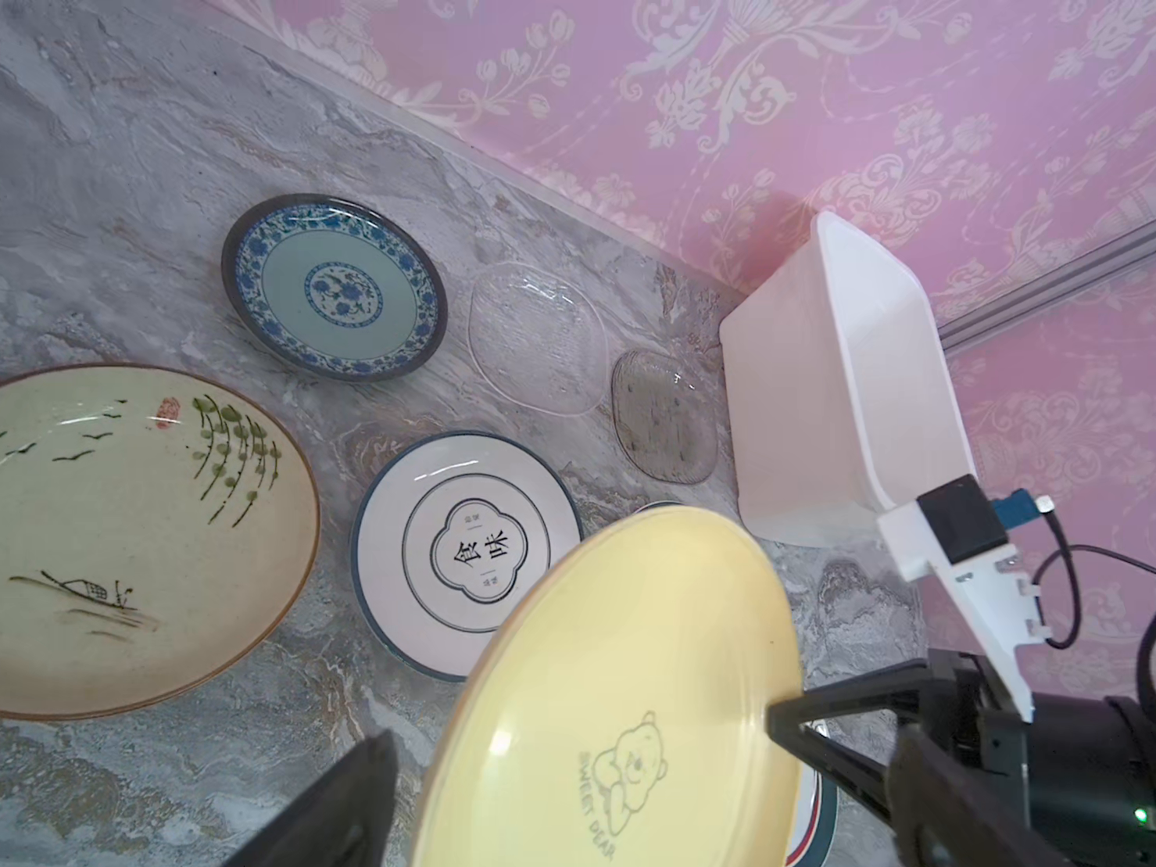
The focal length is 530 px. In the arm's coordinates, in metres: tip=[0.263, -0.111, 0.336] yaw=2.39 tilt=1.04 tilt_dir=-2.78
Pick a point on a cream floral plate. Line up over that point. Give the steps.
Cream floral plate: at (91, 536)
Where the gripper would land: (492, 742)
Gap right in the image ≈ -0.141 m
Gap up in the image ≈ 0.090 m
Image right, in the arm's axes = (cos(yaw), sin(yaw)) = (cos(2.39), sin(2.39)) = (-0.731, 0.683)
Image up, in the arm's axes = (-sin(yaw), cos(yaw)) = (-0.683, -0.731)
Move = gap right · image right + gap up · image up = -0.141 · (-0.731, 0.683) + 0.090 · (-0.683, -0.731) = (0.042, -0.162) m
Target = tip + move = (0.263, -0.111) + (0.042, -0.162) = (0.305, -0.273) m
Distance to move = √(0.042² + (-0.162)²) = 0.167 m
Lined up before moving (within 0.02 m)? 0.167 ≥ 0.02, so no
